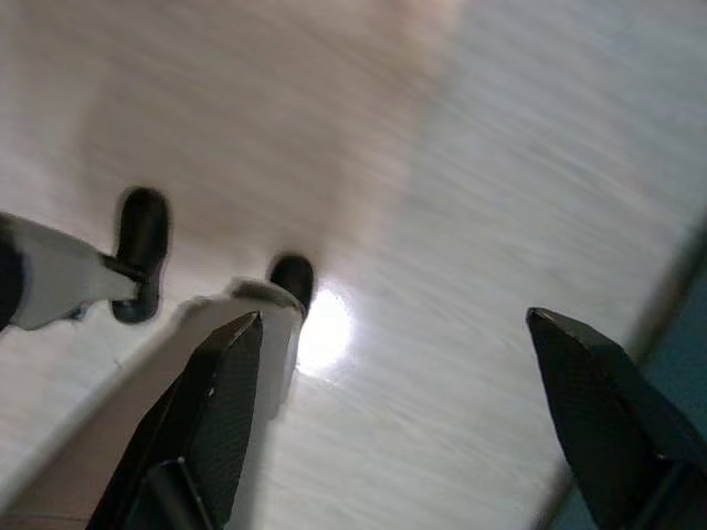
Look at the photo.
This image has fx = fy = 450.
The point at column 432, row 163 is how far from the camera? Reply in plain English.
I'd say 580 mm.
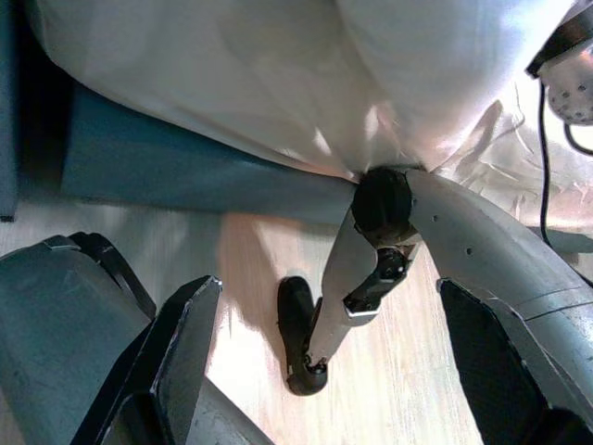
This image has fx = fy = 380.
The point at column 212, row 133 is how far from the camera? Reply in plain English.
I'd say 316 mm.
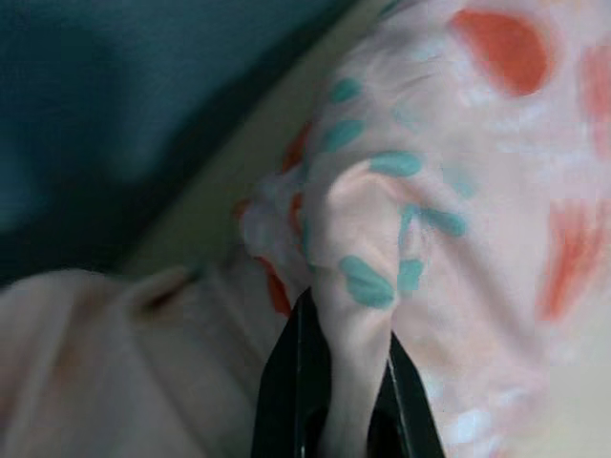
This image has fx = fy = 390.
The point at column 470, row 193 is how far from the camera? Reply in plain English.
I'd say 108 mm.
